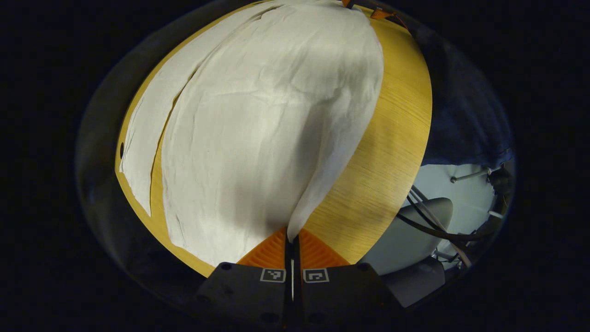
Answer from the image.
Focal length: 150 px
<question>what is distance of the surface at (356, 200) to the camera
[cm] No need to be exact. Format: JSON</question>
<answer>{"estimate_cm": 15}</answer>
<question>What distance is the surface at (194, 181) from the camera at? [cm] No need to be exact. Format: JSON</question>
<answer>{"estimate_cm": 19}</answer>
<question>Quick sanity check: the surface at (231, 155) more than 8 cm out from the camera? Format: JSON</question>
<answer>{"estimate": true}</answer>
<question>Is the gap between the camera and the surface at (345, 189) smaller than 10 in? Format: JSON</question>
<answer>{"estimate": true}</answer>
